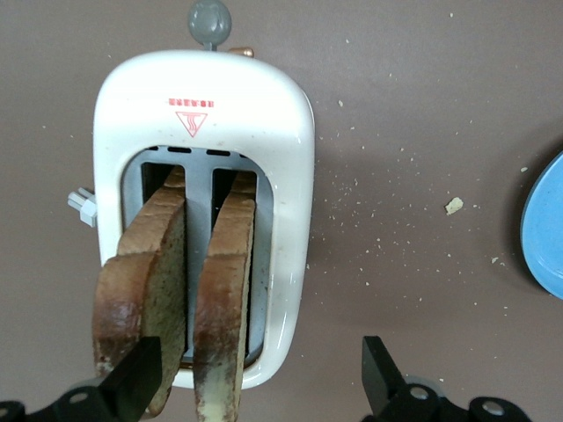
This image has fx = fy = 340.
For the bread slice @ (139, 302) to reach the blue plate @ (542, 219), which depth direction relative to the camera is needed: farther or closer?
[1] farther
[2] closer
[1]
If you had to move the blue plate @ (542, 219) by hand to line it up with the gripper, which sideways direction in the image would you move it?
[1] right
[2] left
[2]
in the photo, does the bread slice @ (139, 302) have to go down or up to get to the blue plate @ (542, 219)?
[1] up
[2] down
[1]
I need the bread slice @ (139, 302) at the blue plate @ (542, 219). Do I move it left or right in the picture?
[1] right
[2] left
[1]
